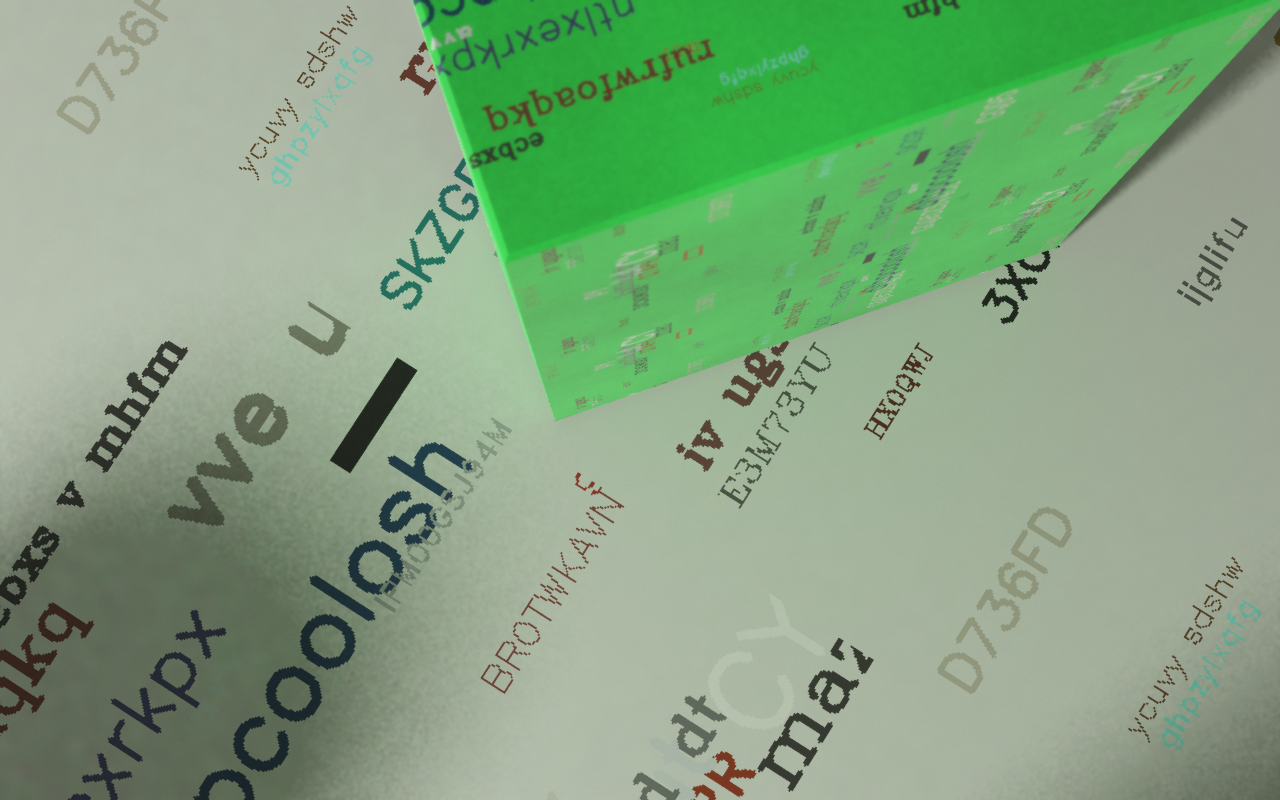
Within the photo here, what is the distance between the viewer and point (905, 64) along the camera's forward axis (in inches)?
10.14

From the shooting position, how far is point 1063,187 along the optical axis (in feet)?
1.123

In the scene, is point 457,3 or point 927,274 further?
point 927,274

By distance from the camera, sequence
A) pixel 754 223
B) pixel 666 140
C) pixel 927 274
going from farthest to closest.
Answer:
pixel 927 274 > pixel 754 223 > pixel 666 140

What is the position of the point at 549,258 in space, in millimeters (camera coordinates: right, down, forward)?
(-10, -16, 261)

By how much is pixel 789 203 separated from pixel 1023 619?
145 mm

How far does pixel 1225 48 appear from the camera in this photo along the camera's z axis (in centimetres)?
27.8

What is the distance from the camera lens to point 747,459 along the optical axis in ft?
1.327

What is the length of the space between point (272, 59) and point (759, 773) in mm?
154

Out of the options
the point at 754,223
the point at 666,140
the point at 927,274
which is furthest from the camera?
the point at 927,274

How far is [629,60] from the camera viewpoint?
0.258 meters

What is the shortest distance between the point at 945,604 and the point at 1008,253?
0.062m

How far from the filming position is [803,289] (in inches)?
13.88

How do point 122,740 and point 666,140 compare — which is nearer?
point 666,140

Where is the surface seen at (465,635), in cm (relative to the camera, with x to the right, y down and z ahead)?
(-3.0, 4.1, 40.1)

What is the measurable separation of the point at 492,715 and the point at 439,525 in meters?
0.034

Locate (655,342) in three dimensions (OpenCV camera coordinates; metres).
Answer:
(0.002, -0.009, 0.353)

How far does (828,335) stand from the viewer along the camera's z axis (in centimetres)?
40.7

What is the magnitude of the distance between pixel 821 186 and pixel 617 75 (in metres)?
0.032

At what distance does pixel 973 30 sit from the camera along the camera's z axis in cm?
25.8

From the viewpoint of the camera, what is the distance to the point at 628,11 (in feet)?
0.847

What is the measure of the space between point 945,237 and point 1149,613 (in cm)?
9.0

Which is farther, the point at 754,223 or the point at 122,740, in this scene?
the point at 122,740
